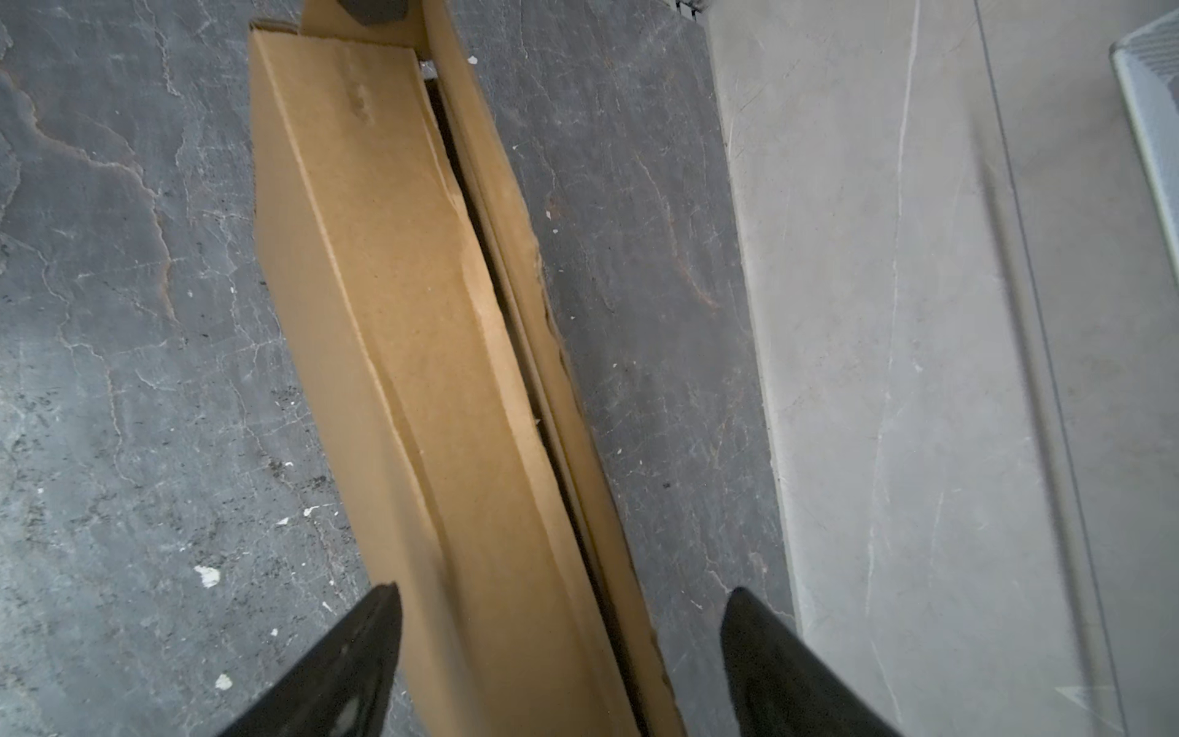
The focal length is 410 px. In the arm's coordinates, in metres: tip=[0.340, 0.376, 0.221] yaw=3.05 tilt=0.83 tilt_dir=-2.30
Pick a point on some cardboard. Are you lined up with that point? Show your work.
Cardboard: pixel (370, 257)
Where the gripper would land if it went straight down: (499, 570)
Gap right in the image ≈ -0.039 m
Gap up in the image ≈ 0.085 m
Image right, in the arm's axes = (cos(yaw), sin(yaw)) = (cos(3.05), sin(3.05)) = (-0.996, 0.091)
Image up, in the arm's axes = (-sin(yaw), cos(yaw)) = (-0.091, -0.996)
Move = gap right × image right + gap up × image up = -0.039 × (-0.996, 0.091) + 0.085 × (-0.091, -0.996) = (0.031, -0.088) m
Target = tip + move = (0.340, 0.376) + (0.031, -0.088) = (0.371, 0.288) m
Distance to move = √(0.031² + (-0.088)²) = 0.093 m
Lined up (within 0.02 m)? 0.093 ≥ 0.02, so no
